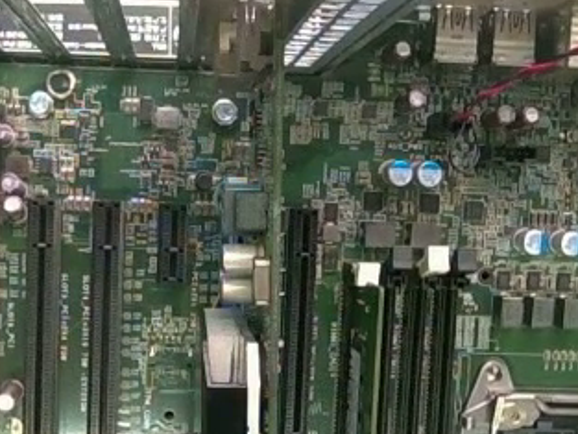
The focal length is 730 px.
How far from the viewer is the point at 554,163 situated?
25.1 cm

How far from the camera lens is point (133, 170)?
229 millimetres

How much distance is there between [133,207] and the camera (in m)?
0.229

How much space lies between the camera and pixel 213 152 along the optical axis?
0.765 ft

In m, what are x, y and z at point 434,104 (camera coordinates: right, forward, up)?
(0.046, 0.242, 0.036)

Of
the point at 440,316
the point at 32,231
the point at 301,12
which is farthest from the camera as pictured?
the point at 440,316

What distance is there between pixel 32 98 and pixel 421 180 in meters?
0.126

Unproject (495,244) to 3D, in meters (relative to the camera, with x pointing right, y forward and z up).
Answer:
(0.067, 0.248, -0.009)

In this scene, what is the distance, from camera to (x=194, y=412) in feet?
0.769

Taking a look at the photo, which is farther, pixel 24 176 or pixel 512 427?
pixel 512 427

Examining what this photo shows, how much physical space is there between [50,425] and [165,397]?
1.49 inches

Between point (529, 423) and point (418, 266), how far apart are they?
0.068 m

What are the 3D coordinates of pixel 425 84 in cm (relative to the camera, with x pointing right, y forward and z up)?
(4.3, 24.1, 4.3)

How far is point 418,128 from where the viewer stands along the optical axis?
24.3 centimetres

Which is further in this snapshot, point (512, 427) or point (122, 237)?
point (512, 427)

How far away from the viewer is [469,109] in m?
0.237

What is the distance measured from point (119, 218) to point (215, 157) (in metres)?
0.036

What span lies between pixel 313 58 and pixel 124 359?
0.364ft

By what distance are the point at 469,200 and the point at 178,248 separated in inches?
3.81

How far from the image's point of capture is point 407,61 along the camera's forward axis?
0.238 m

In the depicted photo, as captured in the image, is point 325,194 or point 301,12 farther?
point 325,194

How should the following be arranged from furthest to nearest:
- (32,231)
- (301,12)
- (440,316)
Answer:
1. (440,316)
2. (32,231)
3. (301,12)

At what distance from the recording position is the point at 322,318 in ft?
0.788
